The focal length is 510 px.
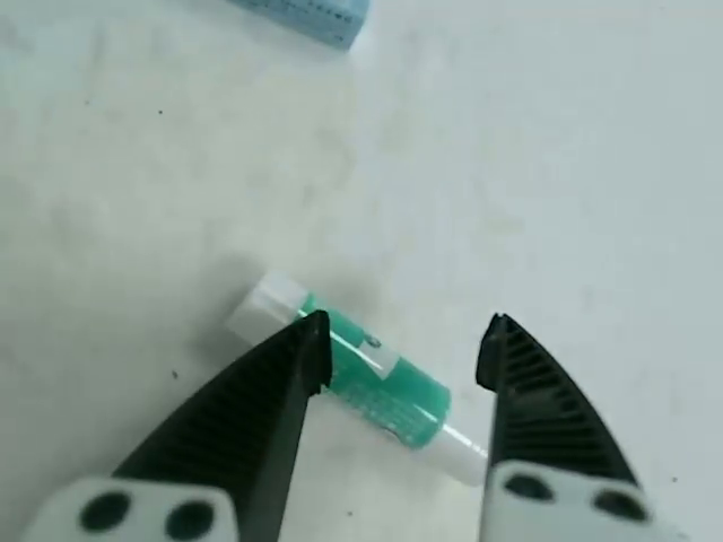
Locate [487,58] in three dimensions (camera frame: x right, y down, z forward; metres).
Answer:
(0.048, -0.089, 0.214)

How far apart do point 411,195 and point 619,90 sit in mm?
125

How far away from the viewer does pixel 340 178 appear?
0.586ft

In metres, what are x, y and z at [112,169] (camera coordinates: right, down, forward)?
(-0.078, -0.031, 0.154)

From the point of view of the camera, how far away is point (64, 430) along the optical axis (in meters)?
0.14

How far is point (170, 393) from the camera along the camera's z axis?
0.15m

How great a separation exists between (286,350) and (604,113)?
19.0 centimetres

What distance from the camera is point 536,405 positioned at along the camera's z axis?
102mm

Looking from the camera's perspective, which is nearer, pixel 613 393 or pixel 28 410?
pixel 28 410

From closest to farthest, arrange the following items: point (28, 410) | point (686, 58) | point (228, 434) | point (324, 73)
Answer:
point (228, 434)
point (28, 410)
point (324, 73)
point (686, 58)

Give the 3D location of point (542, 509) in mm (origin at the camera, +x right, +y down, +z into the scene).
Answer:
(25, 35, 76)

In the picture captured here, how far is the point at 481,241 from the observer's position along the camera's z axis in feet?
0.63

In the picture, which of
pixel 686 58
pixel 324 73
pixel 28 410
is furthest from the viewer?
pixel 686 58

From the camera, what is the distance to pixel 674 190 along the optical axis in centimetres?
23.3

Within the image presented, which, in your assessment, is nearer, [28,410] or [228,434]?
[228,434]

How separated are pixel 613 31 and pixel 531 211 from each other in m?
0.11

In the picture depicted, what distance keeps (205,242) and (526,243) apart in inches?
4.70

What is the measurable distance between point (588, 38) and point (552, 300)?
0.427ft

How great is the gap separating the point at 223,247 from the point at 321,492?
81 millimetres

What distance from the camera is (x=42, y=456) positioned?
0.13 metres

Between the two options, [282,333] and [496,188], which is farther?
[496,188]

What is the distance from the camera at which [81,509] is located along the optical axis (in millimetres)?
74

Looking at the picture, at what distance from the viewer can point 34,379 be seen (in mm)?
136
